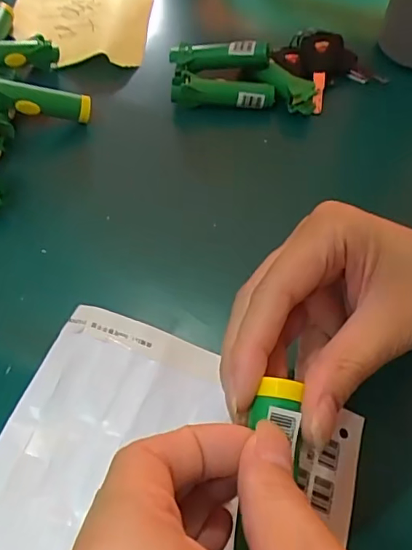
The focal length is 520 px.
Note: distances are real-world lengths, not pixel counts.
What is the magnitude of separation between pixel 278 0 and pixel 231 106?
0.198 metres

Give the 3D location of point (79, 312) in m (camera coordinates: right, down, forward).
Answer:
(-0.065, 0.020, 0.270)

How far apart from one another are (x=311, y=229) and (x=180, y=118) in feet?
0.760

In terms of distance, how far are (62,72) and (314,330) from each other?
31.5 cm

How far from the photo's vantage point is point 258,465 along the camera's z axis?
0.152 metres

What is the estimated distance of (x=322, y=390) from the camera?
183 mm

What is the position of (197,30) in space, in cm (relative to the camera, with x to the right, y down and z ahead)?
(-1.0, -29.6, 62.4)

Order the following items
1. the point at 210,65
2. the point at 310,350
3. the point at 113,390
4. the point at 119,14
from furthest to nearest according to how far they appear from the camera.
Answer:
1. the point at 119,14
2. the point at 210,65
3. the point at 113,390
4. the point at 310,350

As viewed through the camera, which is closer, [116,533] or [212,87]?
[116,533]

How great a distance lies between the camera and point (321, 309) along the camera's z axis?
22.5cm

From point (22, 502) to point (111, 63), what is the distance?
332 mm

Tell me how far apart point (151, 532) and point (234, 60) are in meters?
0.364

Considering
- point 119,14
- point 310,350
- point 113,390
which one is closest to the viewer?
point 310,350

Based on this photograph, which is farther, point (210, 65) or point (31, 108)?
point (210, 65)

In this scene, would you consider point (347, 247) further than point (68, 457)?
No

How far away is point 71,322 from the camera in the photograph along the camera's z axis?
0.268m

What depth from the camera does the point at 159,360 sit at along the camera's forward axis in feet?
0.854

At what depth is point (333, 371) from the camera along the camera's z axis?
0.187 meters

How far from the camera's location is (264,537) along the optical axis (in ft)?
0.423

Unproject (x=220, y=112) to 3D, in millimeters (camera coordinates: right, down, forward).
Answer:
(12, -126, 402)

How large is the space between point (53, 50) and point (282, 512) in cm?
39.3

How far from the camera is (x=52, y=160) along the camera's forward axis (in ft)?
1.283

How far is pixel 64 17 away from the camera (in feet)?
1.519
